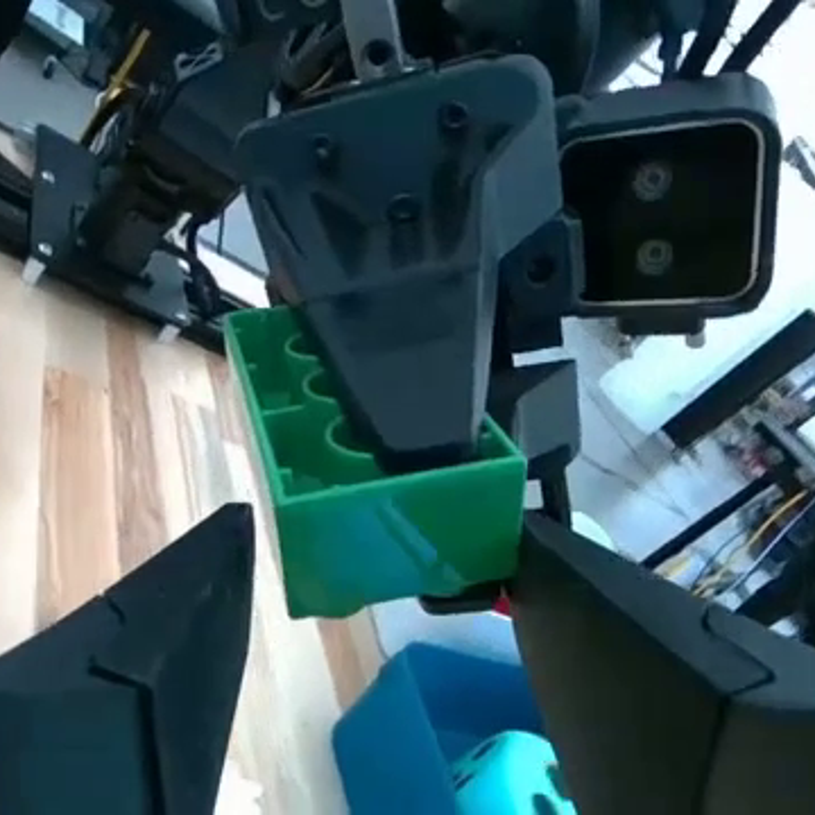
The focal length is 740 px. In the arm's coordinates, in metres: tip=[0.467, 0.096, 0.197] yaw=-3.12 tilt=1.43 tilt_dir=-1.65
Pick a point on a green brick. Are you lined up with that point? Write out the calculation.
Green brick: pixel (388, 535)
Going straight down, the gripper lands at: (382, 535)
Error right in the picture ~ -0.007 m
Error up in the picture ~ -0.014 m
Picture right, in the arm's axes = (cos(yaw), sin(yaw)) = (cos(-3.12), sin(-3.12)) = (-1.000, -0.022)
Picture up, in the arm's axes = (-sin(yaw), cos(yaw)) = (0.022, -1.000)
Move = error right * picture right + error up * picture up = -0.007 * (-1.000, -0.022) + (-0.014) * (0.022, -1.000) = (0.007, 0.014) m
New position = tip + move = (0.467, 0.096) + (0.007, 0.014) = (0.474, 0.110) m
Distance to move = sqrt(0.007**2 + 0.014**2) = 0.016 m
Lined up (within 0.02 m)? 0.016 < 0.02, so yes
